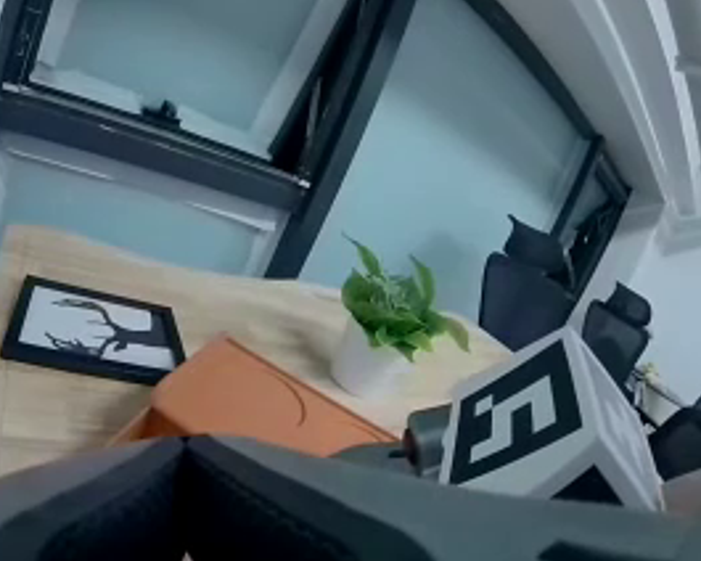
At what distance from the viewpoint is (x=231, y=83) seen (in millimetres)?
1048

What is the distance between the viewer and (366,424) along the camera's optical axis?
1.336 ft

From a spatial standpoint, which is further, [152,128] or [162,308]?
[152,128]

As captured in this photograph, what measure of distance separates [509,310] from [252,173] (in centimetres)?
110.0

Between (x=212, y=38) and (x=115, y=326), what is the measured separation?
90.9 cm

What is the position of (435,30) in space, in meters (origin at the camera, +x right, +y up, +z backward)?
(0.334, 0.805, -1.268)

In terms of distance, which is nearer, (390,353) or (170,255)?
(390,353)

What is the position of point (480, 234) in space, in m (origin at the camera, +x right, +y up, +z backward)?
(0.600, 0.204, -1.954)

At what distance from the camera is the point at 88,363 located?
326 millimetres

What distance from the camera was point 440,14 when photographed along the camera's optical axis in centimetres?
125.1

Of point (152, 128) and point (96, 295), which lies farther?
point (152, 128)

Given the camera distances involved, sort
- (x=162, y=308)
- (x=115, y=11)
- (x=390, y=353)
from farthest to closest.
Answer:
(x=115, y=11) > (x=390, y=353) > (x=162, y=308)

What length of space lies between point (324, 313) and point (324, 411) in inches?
17.17

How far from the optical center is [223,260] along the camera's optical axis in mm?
1190

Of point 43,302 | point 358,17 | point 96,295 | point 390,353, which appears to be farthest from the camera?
point 358,17

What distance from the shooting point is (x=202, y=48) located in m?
0.941

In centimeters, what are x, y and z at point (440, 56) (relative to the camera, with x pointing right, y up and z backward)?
(35.1, 74.0, -133.1)

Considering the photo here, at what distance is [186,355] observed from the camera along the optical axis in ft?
1.476

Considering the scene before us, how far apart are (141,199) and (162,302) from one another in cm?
54.1

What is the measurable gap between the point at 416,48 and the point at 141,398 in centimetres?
132.3

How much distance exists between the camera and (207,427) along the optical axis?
280 millimetres

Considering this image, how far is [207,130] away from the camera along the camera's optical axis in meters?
1.069

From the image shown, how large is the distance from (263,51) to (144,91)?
370 millimetres
